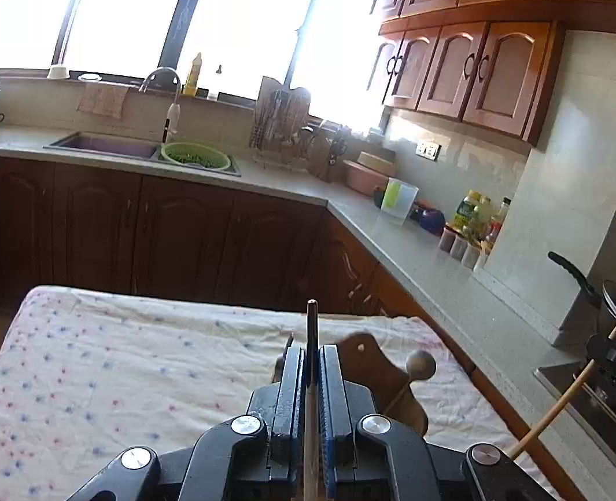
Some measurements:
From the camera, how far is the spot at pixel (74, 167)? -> 105.3 cm.
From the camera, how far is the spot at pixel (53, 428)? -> 28.0 cm.
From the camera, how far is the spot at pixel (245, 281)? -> 145.7 cm.
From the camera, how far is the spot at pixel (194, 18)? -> 154.6 cm.
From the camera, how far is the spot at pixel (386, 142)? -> 210.3 cm.
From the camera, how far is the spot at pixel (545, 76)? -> 78.0 cm.
